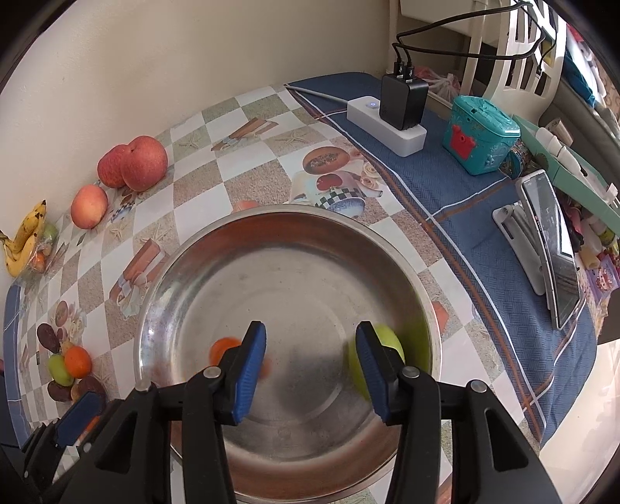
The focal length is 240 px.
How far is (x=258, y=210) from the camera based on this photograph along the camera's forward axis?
0.19 m

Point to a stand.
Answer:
(522,247)

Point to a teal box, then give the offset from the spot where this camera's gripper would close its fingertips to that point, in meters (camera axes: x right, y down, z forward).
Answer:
(481, 133), offset (0.195, -0.187, 0.056)

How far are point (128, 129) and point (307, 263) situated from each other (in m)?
0.43

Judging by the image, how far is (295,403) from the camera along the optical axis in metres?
0.16

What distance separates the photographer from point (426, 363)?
134 mm

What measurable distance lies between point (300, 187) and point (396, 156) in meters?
0.13

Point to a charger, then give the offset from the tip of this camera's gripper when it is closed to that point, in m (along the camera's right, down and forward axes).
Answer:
[391, 113], offset (0.096, -0.216, 0.095)

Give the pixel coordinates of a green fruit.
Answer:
(389, 340)

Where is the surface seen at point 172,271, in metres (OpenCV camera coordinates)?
(-0.117, 0.004, 0.181)

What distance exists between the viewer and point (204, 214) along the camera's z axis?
228mm

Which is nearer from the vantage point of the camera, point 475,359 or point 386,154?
point 475,359

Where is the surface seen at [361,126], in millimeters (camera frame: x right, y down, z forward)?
(73, -192, 281)

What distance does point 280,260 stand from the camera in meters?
0.20

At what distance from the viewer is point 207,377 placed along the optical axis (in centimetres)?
7.0

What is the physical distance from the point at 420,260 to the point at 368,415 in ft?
0.44

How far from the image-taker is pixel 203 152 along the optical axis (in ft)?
0.97

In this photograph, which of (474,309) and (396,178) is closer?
(474,309)

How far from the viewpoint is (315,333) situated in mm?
180

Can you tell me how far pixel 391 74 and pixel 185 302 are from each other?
0.32m

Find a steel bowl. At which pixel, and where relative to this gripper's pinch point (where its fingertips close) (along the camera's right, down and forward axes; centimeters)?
[279, 248], offset (-2.7, -5.2, 7.7)

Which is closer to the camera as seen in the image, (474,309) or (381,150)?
(474,309)
